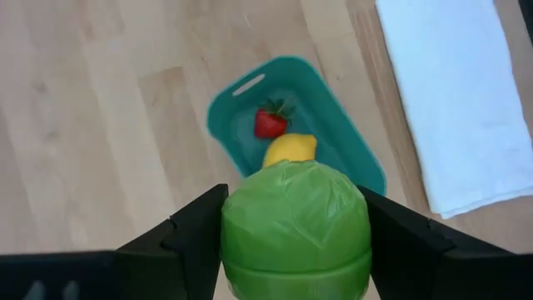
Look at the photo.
**Question:** Does the small red fruit at (272, 121) fit in 5cm of space side to side? Reply YES or NO.
**Answer:** YES

**Question:** what is distance between the yellow lemon at (293, 147) and the small red fruit at (272, 121)
**Answer:** 3.2cm

**Question:** Range to the small red fruit at (272, 121)?
**Answer:** 24.9cm

**Question:** How far is the yellow lemon at (293, 147) from where the picture was taken?
**Answer:** 23.9cm

